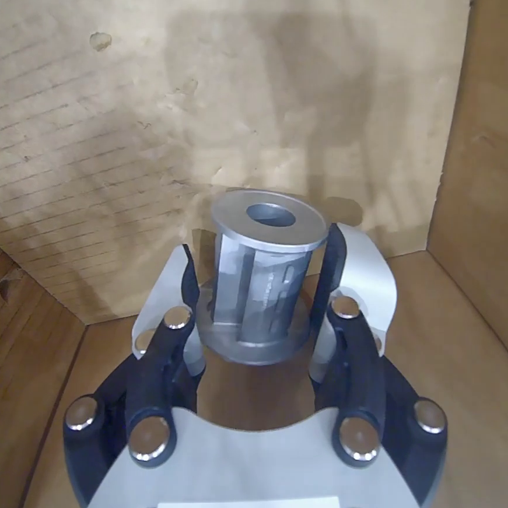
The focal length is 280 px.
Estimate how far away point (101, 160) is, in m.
0.112
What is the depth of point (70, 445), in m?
0.061
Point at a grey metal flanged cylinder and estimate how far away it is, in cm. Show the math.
Location: (254, 317)
Endpoints: (248, 364), (273, 192)
Size in pixels = √((273 - 248)² + (364 - 192)²) = 174 px
Physical size ≈ 7.2 cm
Distance = focal length · physical size / size in pixels = 280 · 7.2 / 174 = 11.6 cm
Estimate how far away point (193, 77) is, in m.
0.099
